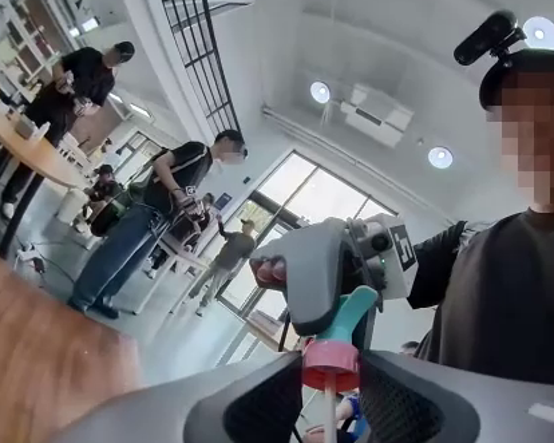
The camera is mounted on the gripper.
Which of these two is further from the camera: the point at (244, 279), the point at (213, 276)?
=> the point at (244, 279)
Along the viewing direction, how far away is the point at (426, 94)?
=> about 2.66 metres
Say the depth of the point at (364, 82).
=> about 3.31 metres
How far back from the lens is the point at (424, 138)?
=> about 3.22 metres
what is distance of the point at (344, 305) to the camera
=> about 0.10 metres
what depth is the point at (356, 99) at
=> about 3.67 metres
